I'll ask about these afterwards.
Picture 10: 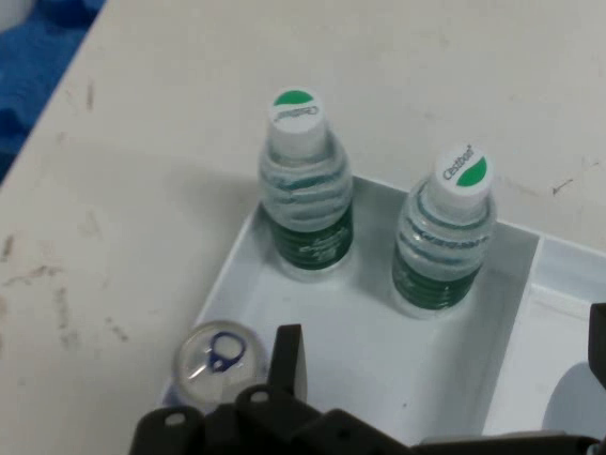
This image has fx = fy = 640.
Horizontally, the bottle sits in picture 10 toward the right.
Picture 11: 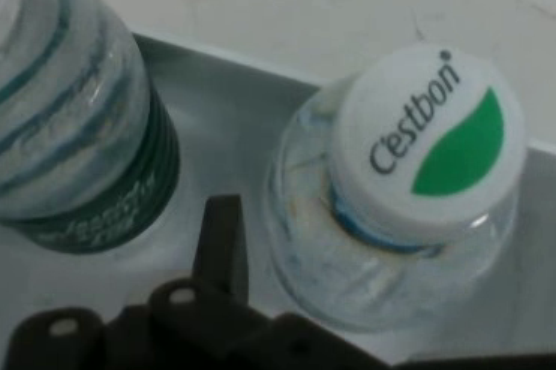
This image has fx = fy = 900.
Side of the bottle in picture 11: left.
